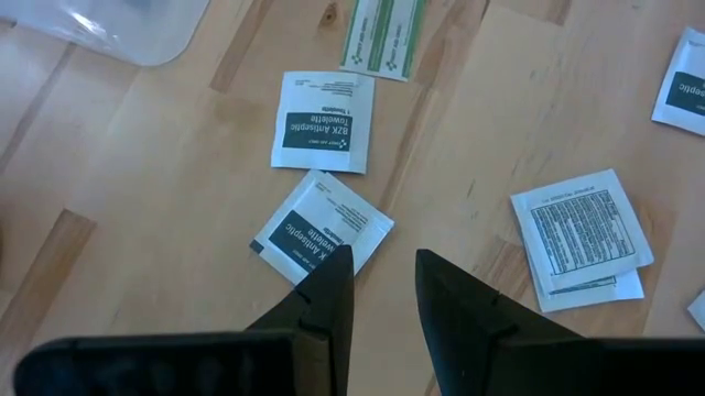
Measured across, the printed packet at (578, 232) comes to 5.9 cm.
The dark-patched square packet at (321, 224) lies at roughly 18.8 cm from the camera.
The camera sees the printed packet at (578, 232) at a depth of 18.0 cm.
